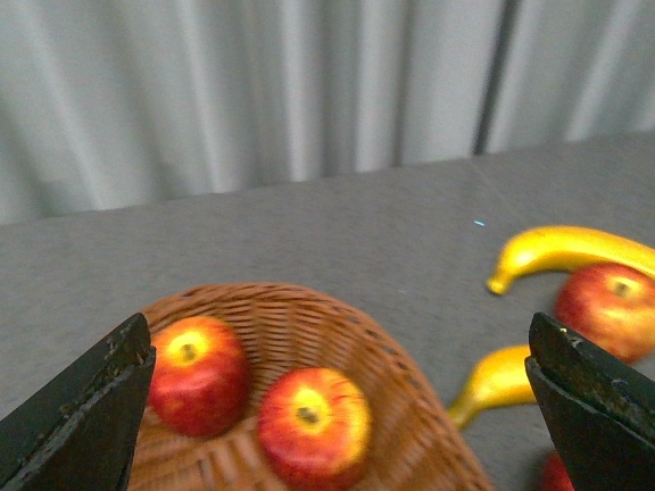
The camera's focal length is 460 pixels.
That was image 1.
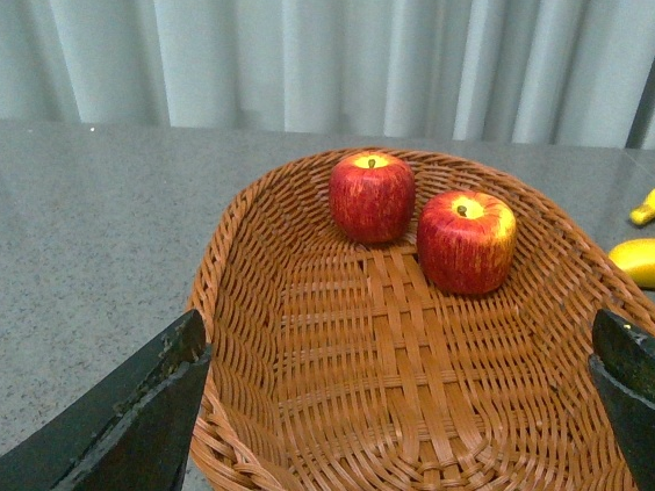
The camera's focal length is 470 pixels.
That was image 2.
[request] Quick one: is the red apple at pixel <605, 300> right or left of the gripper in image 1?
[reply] right
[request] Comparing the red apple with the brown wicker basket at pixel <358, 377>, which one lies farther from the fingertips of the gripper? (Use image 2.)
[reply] the red apple
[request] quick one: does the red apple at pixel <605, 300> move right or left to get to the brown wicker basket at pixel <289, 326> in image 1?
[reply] left
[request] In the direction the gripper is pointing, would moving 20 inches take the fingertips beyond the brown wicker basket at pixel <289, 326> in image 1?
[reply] yes
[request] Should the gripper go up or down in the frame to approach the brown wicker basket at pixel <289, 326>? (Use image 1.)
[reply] down
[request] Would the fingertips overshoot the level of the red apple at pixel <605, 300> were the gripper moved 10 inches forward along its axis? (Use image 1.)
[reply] yes
